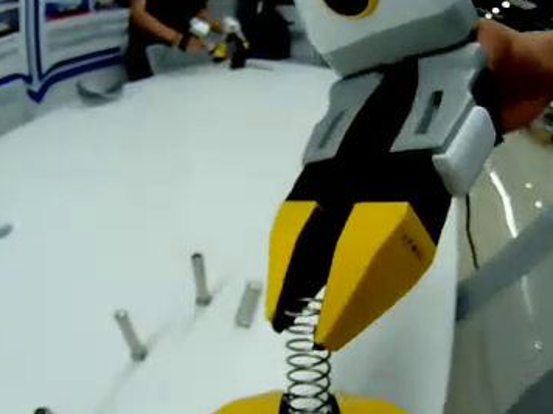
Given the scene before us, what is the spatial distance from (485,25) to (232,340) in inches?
11.67

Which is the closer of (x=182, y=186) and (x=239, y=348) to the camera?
(x=239, y=348)

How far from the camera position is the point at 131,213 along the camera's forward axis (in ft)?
1.405

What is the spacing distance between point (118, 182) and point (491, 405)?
57.6 centimetres

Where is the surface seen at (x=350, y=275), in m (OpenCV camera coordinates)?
(0.021, 0.019, 0.090)

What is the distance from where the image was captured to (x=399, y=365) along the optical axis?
0.253 meters

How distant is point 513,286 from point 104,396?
0.403 m

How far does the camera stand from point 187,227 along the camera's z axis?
16.05 inches

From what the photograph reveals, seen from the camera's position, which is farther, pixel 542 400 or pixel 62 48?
pixel 62 48

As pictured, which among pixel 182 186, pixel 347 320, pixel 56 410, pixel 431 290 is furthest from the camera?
pixel 182 186

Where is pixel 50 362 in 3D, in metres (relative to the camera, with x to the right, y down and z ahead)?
(-0.212, 0.135, 0.226)

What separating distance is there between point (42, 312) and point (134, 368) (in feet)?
0.439

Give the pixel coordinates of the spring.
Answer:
(306,379)

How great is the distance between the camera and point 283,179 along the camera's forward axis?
1.738 feet

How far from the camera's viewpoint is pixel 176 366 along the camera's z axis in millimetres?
245

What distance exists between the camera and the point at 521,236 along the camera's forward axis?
28.1cm

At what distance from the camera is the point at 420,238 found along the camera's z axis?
0.303ft

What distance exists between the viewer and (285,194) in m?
0.487
